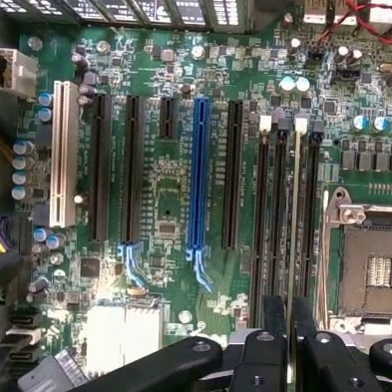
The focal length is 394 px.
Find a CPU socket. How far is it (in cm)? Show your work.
Pixel: (379, 268)
Edges: (376, 318), (382, 206)
Span in the image = √((382 − 376)² + (318 − 206)²) = 112 px
Actual span ≈ 7.1 cm
Distance = focal length × actual span / span in the image = 394 × 7.1 / 112 = 25.0 cm
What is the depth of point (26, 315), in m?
0.24
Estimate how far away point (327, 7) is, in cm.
23.0
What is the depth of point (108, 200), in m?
0.24
